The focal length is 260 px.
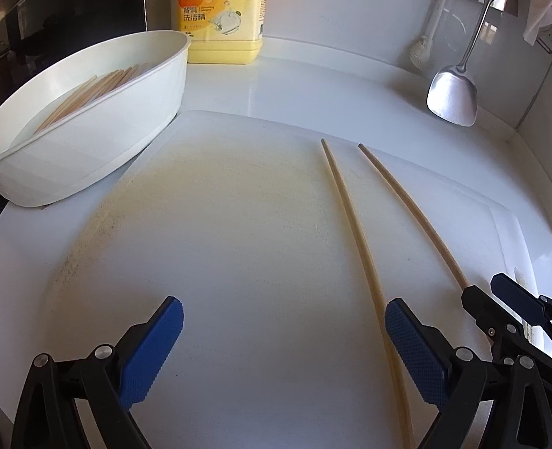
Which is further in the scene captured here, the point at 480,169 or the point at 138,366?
the point at 480,169

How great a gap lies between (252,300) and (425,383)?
9.3 centimetres

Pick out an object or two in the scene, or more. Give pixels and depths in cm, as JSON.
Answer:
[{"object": "white oval tub", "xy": [89, 150], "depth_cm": 14.4}, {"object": "white cutting board", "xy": [222, 241], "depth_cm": 14.8}, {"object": "paler chopstick", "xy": [357, 241], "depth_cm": 15.6}]

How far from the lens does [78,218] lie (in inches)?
6.17

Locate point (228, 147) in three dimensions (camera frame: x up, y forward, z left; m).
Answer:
(0.063, 0.200, 0.039)

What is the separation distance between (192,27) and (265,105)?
0.21 m

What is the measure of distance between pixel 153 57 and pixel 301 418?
1.363ft

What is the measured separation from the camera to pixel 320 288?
136 millimetres

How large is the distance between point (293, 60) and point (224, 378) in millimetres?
458

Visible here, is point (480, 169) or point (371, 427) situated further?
point (480, 169)

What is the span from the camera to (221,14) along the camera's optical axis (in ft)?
0.89

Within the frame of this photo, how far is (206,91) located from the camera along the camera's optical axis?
277 mm

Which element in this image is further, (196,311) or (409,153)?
(409,153)

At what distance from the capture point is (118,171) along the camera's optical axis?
0.614 ft

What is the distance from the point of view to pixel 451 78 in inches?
10.62

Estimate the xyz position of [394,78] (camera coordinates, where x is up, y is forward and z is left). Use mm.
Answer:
(256, 358, -205)

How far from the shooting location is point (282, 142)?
0.21m

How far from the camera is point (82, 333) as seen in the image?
105 mm
